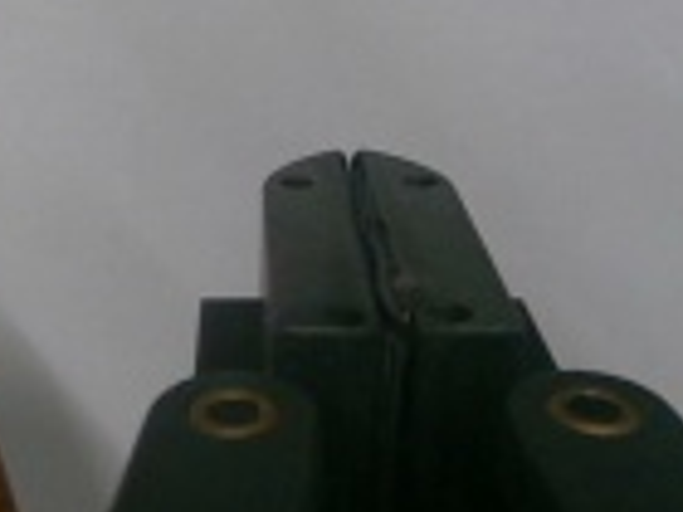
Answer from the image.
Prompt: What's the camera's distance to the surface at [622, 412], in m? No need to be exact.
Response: approximately 0.07m

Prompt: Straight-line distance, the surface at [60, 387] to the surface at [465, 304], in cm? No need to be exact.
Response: approximately 10cm

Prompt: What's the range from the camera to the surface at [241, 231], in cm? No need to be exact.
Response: approximately 17cm

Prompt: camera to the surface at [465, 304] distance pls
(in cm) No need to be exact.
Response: approximately 8cm

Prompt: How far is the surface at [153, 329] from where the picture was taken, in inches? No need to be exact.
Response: approximately 7in

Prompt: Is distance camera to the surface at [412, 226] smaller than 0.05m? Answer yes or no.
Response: no

